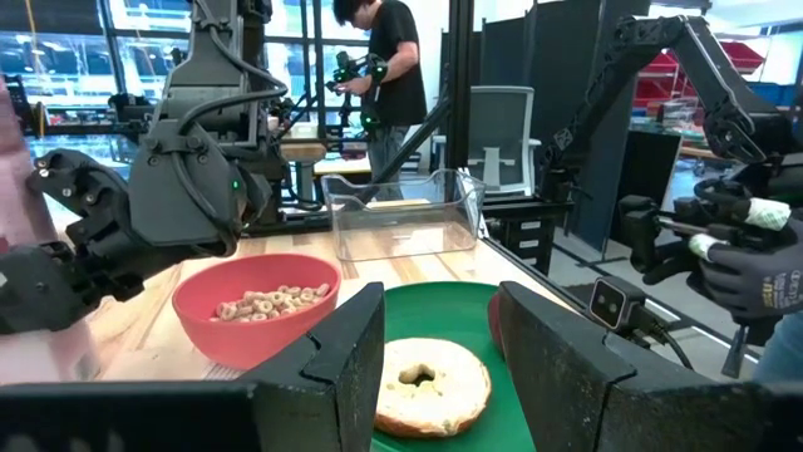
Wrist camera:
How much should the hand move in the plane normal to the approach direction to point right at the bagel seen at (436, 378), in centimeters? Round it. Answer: 1 centimeter to the right; 17 centimeters down
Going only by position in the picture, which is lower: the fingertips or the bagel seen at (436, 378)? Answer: The bagel seen at (436, 378)
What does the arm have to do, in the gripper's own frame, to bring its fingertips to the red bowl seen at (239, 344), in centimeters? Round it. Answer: 15 centimeters to the left; 14 centimeters down; 18 centimeters forward
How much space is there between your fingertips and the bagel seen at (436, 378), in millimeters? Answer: Approx. 238 millimeters
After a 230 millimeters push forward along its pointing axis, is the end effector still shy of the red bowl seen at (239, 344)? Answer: No
